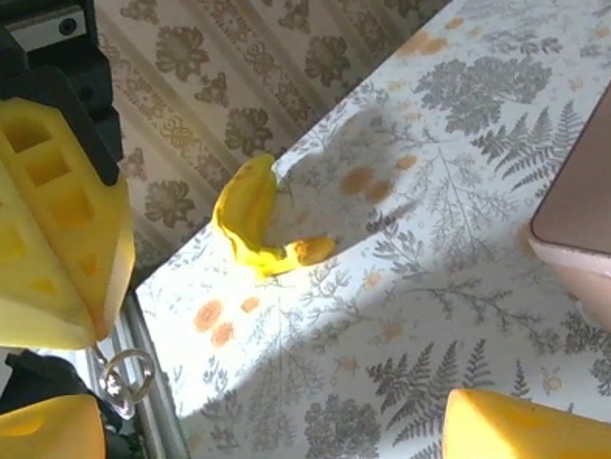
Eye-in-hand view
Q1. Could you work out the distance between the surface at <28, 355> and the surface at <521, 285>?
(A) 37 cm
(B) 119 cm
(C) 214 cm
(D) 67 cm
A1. A

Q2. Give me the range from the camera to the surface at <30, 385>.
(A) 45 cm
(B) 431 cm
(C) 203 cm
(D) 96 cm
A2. A

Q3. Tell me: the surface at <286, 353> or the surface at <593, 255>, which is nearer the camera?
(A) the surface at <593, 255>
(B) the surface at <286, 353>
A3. A

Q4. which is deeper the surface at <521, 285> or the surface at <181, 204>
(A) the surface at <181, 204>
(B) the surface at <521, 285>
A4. A

